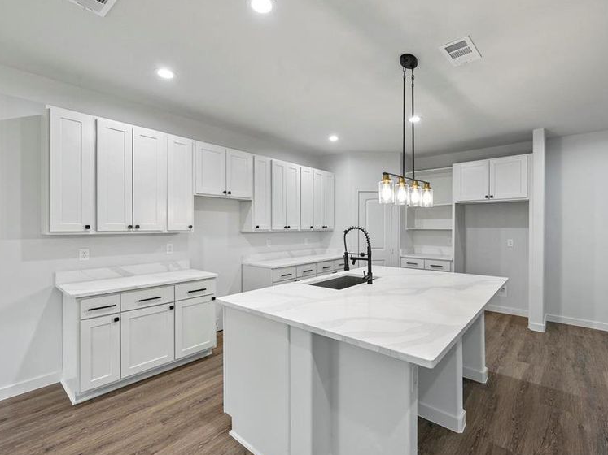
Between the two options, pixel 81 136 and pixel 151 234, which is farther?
pixel 151 234

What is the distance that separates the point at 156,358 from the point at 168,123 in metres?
2.46

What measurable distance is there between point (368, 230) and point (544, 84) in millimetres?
3127

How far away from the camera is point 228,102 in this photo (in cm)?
320

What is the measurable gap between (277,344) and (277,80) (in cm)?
218

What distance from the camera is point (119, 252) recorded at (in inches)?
121

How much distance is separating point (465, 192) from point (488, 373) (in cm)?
269

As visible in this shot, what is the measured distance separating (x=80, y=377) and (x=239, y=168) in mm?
2580

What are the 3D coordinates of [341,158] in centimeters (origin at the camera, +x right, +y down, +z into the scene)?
(66, -120, 540)

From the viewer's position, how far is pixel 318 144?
4822 mm

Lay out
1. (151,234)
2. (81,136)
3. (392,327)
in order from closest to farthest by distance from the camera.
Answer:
(392,327)
(81,136)
(151,234)

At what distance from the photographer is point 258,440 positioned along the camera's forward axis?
1856mm

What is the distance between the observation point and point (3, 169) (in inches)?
98.7

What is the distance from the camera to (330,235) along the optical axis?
5528 millimetres

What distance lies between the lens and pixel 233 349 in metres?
2.02

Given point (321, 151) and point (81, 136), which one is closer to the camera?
point (81, 136)

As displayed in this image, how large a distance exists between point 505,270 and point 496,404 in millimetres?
3020

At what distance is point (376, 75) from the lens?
262cm

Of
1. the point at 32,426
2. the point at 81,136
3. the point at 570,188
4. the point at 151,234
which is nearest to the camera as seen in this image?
the point at 32,426

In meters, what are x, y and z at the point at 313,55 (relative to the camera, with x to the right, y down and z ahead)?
(0.08, -1.29, 2.32)

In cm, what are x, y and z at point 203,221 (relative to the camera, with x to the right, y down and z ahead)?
(-122, -8, 380)

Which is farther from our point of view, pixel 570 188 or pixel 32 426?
pixel 570 188

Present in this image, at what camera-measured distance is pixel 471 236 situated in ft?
16.7
